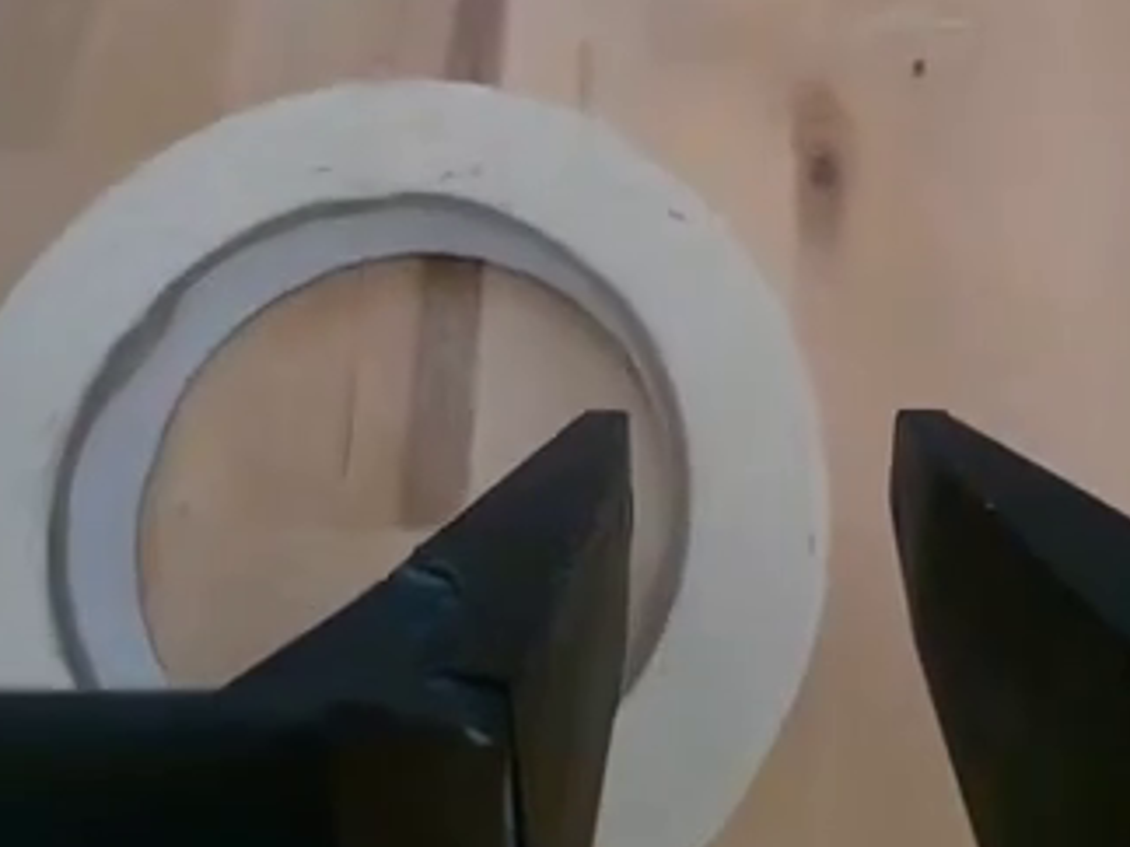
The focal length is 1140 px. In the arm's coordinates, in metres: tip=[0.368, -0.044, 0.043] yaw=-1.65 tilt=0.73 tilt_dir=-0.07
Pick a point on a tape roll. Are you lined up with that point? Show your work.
Tape roll: pixel (376, 446)
Where the gripper would land if lowered straight down: (758, 540)
Gap right in the image ≈ -0.054 m
Gap up in the image ≈ 0.014 m
Image right, in the arm's axes = (cos(yaw), sin(yaw)) = (cos(-1.65), sin(-1.65)) = (-0.079, -0.997)
Image up, in the arm's axes = (-sin(yaw), cos(yaw)) = (0.997, -0.079)
Move = gap right × image right + gap up × image up = -0.054 × (-0.079, -0.997) + 0.014 × (0.997, -0.079) = (0.018, 0.053) m
New position = tip + move = (0.368, -0.044) + (0.018, 0.053) = (0.386, 0.009) m
Length of the move = √(0.018² + 0.053²) = 0.056 m
Lined up (within 0.02 m)? 0.056 ≥ 0.02, so no
